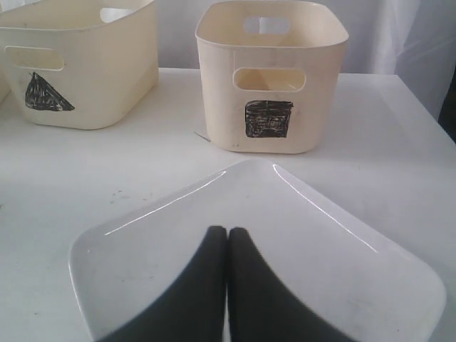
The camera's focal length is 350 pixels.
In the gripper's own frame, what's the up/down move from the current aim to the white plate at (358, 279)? 13.4 centimeters down.
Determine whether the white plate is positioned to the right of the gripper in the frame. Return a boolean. True
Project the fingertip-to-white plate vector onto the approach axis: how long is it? About 14.4 centimeters.
